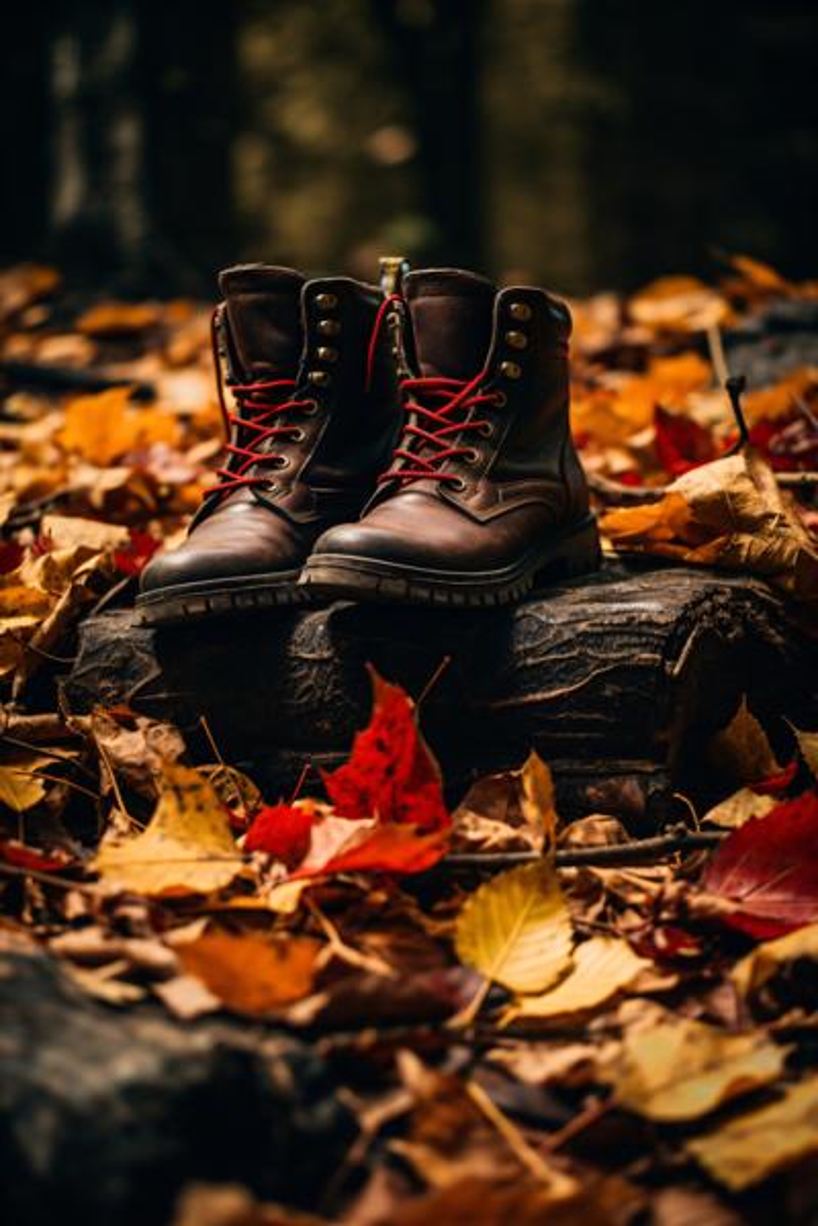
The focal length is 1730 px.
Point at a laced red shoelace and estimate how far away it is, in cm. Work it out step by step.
Location: (252, 426)
Endpoints: (217, 311), (248, 485)
Size in the image = sqrt((248 - 217)^2 + (485 - 311)^2) = 177 px
True size: about 12.6 cm
Distance from the camera = focal length * true size / size in the image = 1730 * 12.6 / 177 = 123.2 cm
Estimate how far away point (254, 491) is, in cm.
121.7
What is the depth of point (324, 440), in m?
1.22
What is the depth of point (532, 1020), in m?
0.93
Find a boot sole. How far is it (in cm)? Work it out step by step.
Location: (450, 581)
Endpoints: (299, 585), (600, 560)
Size in the image = sqrt((600 - 299)^2 + (585 - 560)^2) = 302 px
True size: about 19.6 cm
Distance from the camera = focal length * true size / size in the image = 1730 * 19.6 / 302 = 112.3 cm
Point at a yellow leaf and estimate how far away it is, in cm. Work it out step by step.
Location: (690, 1069)
Endpoints: (608, 1079), (786, 1055)
Size in the image = sqrt((786 - 608)^2 + (1079 - 1055)^2) = 180 px
True size: about 9.0 cm
Distance from the camera = focal length * true size / size in the image = 1730 * 9.0 / 180 = 86.5 cm
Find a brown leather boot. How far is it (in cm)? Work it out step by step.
Location: (281, 440)
Endpoints: (219, 611), (342, 280)
Size in the image = sqrt((342 - 219)^2 + (611 - 280)^2) = 353 px
True size: about 24.9 cm
Distance from the camera = focal length * true size / size in the image = 1730 * 24.9 / 353 = 122.0 cm
